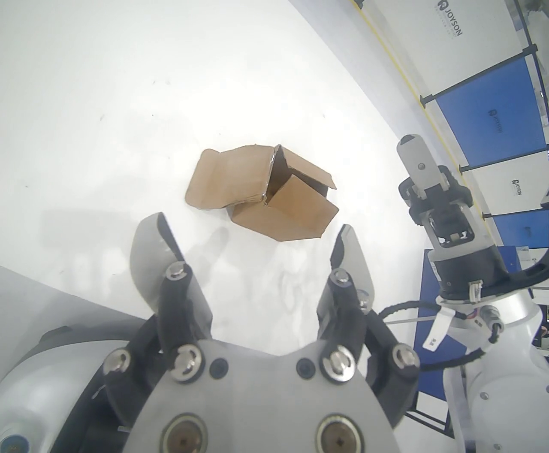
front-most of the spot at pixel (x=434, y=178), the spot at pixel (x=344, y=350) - The spot at pixel (x=344, y=350).
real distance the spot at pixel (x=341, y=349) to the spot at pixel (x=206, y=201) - 201 mm.
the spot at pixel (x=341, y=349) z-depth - 62 mm.
